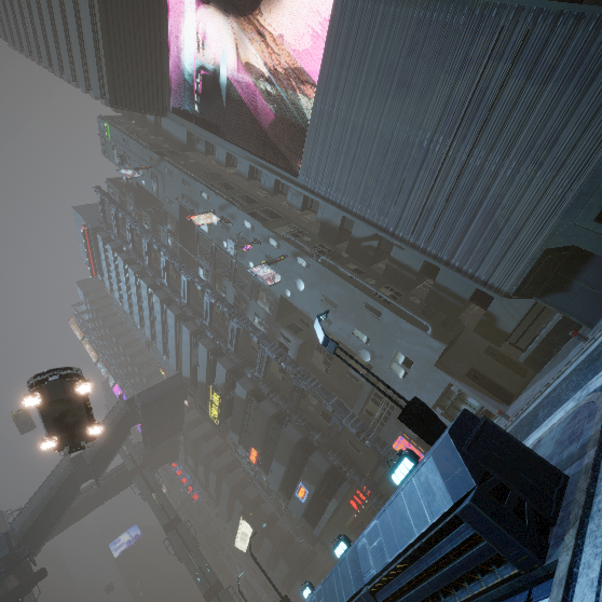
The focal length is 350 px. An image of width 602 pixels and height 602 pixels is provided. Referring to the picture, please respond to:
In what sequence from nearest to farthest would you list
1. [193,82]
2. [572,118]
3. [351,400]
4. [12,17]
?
1. [572,118]
2. [351,400]
3. [12,17]
4. [193,82]

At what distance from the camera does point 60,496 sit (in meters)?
31.2

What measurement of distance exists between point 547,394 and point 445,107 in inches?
453

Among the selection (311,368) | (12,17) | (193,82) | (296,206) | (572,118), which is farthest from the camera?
(193,82)

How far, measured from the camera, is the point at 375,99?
1537 centimetres

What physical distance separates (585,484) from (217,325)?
105 ft

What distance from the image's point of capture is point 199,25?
142 ft

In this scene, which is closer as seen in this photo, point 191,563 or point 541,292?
point 541,292

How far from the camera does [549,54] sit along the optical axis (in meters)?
11.2

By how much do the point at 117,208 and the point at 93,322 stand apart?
44249mm

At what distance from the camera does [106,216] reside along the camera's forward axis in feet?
158

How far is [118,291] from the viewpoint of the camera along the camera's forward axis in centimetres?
4664

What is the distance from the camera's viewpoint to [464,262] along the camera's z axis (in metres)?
15.3

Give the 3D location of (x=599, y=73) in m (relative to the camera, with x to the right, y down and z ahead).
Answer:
(8.94, -6.84, 10.64)

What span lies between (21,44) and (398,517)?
180 feet

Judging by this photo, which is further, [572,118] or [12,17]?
[12,17]

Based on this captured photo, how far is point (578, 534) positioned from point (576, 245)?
420 inches

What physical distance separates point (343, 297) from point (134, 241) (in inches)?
1163

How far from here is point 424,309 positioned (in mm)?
20801

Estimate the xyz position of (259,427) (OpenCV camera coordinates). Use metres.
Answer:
(-3.78, 11.27, 30.83)

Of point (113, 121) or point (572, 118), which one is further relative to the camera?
point (113, 121)

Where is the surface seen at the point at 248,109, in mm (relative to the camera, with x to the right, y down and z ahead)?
(-5526, -19976, 35454)

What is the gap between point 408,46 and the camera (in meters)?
13.8
